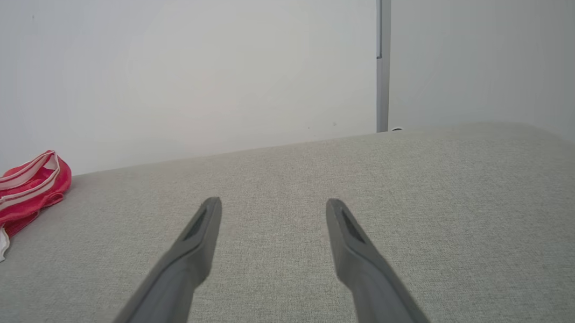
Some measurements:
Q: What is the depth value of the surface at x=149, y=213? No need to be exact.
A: 333 mm.
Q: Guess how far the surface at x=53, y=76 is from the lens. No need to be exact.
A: Roughly 598 mm.
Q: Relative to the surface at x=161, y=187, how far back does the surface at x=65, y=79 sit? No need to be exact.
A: Close to 209 mm.
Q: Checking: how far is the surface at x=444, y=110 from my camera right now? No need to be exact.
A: Roughly 641 mm from the viewpoint.
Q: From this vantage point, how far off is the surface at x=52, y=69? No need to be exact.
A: 590 mm from the camera.
